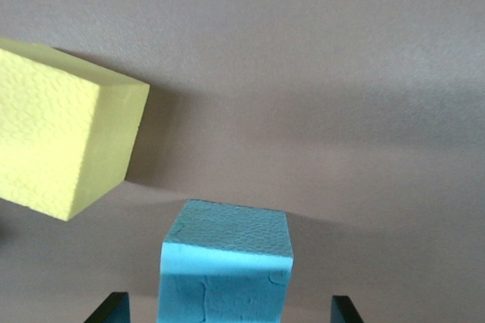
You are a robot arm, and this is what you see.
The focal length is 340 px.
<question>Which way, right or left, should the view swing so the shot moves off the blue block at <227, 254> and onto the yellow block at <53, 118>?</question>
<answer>left</answer>
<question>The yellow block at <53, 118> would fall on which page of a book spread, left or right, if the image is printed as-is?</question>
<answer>left</answer>
